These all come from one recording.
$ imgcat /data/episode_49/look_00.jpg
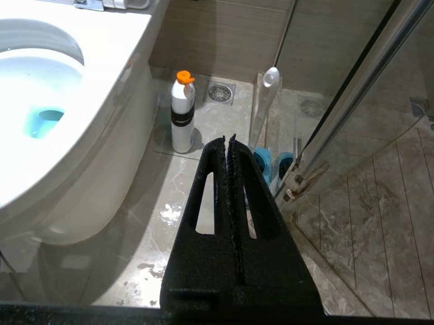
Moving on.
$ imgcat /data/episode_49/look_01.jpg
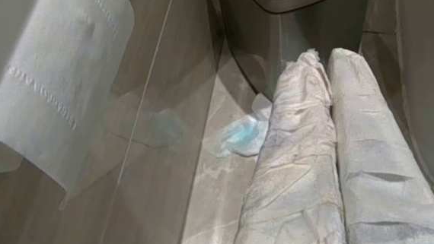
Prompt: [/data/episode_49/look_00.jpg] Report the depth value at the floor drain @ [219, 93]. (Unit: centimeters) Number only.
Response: 101.6

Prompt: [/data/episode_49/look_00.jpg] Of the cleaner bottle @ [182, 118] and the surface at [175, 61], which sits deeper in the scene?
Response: surface at [175, 61]

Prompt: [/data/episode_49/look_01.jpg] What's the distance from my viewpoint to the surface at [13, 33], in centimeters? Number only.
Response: 20.0

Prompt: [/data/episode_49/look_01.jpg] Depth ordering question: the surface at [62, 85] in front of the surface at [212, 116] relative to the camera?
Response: yes

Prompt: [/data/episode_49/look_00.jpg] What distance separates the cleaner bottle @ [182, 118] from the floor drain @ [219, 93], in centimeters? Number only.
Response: 32.8

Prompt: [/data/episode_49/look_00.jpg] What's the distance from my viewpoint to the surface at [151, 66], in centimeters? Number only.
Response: 104.3

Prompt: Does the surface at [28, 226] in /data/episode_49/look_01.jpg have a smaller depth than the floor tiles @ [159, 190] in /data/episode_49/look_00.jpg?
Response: yes

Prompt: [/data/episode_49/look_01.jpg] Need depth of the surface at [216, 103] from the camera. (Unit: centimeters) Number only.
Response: 88.8

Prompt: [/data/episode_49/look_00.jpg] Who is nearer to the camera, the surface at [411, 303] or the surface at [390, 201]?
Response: surface at [411, 303]

